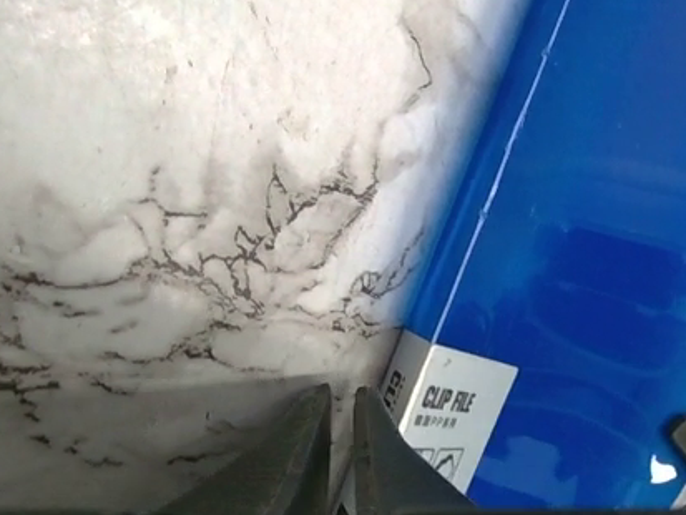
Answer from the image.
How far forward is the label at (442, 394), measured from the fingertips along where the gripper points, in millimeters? 16 millimeters
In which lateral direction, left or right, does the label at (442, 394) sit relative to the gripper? right
